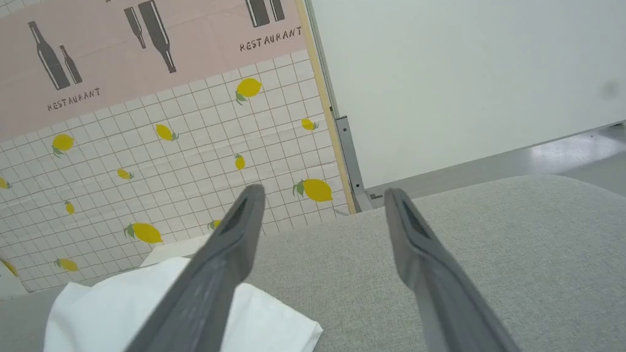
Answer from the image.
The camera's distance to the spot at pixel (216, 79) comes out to 84 cm.
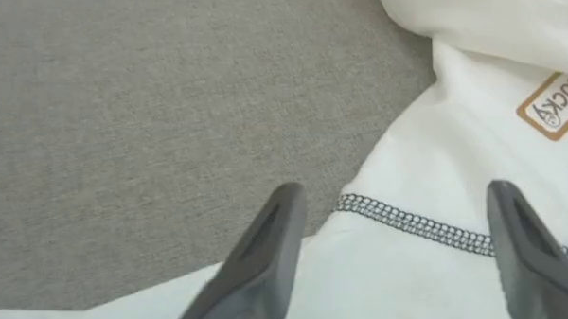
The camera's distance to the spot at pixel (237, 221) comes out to 18 cm.
